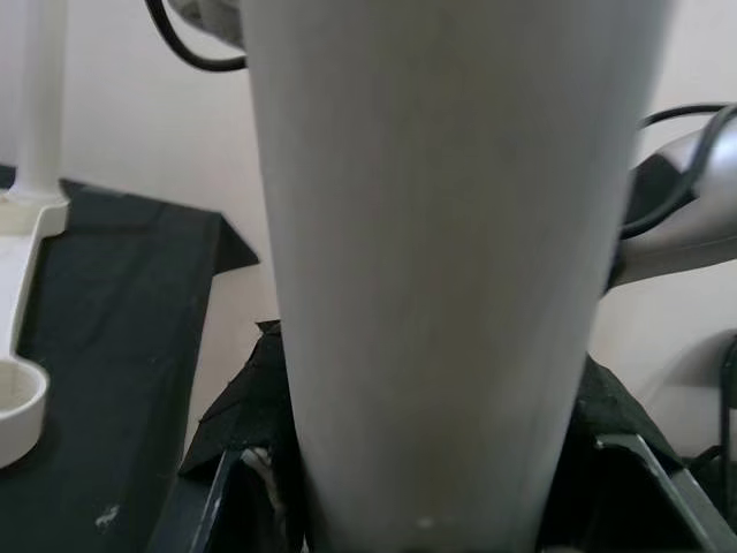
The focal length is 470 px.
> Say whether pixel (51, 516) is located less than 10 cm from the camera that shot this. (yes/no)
no
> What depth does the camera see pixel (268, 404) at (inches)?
2.5 in
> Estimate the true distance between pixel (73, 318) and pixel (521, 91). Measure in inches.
16.7 in
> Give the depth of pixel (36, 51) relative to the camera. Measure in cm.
41.9 cm
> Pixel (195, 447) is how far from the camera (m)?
0.062 m
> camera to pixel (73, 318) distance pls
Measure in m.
0.380 m
